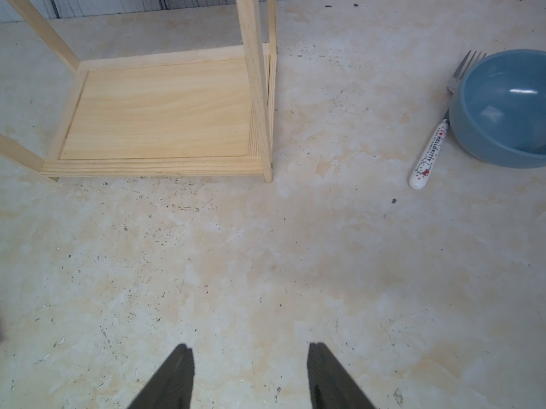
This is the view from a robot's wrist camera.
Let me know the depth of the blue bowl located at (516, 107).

The blue bowl located at (516, 107) appears at a camera distance of 0.244 m.

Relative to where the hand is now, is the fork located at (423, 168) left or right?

Measured against the claw, the fork located at (423, 168) lies right.

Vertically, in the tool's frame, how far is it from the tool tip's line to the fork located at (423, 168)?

In the wrist camera image, the vertical offset of the fork located at (423, 168) from the gripper's pointing line is 0.024 m up.

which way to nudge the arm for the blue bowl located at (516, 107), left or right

Relative to my fingers, the blue bowl located at (516, 107) is on my right.

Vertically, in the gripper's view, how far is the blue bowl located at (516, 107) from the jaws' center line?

To line the gripper up with the blue bowl located at (516, 107) in its own frame, it must move 0.077 m up.

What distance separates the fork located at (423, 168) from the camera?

Along the camera's viewing axis, the fork located at (423, 168) is 0.240 m out.

